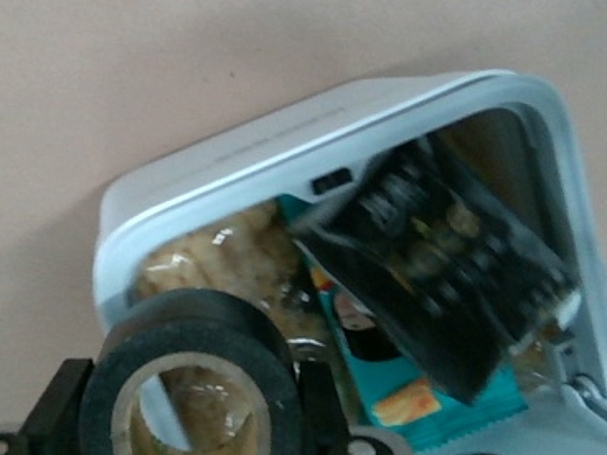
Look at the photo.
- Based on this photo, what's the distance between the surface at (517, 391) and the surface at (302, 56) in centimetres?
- about 16.4 cm
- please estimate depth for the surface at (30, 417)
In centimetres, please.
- about 12.8 cm
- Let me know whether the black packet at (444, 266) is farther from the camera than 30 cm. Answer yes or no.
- no
